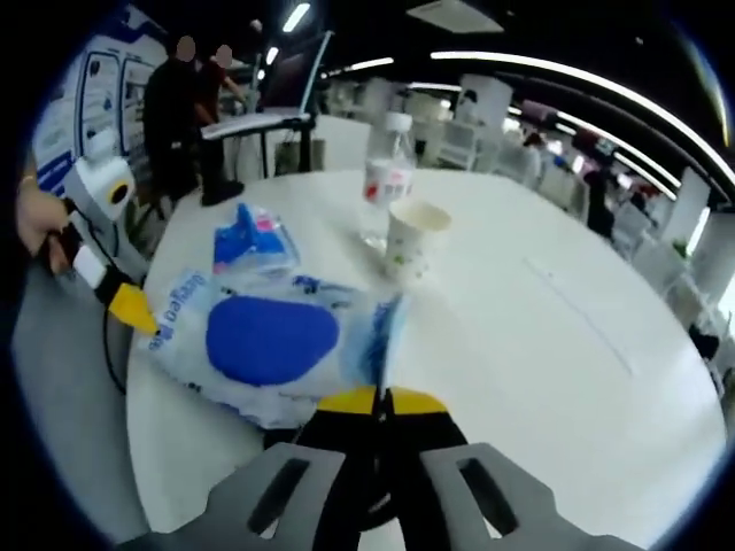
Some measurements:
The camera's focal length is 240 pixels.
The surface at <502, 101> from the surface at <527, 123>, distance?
1.994 m or so.

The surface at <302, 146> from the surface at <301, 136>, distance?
0.037 m or so.

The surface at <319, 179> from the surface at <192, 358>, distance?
0.484 m or so.

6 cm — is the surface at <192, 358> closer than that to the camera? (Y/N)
N

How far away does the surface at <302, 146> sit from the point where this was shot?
Close to 0.678 m.

